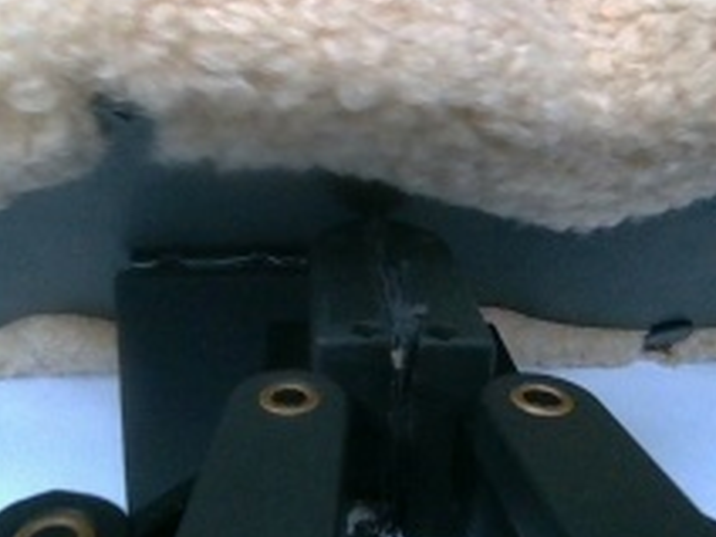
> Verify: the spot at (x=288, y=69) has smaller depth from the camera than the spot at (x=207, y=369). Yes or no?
Yes.
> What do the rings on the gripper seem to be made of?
Brass-coloured metal.
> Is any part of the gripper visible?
Yes, at the bottom.
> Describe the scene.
A dark gripper with brass-coloured rings reaches up from the bottom of a blurry close-up. Fluffy beige material fills the top, with a dark grey band beneath it. A pale, bluish-white surface shows at the lower left and right.
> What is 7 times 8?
7 times 8 is 56.
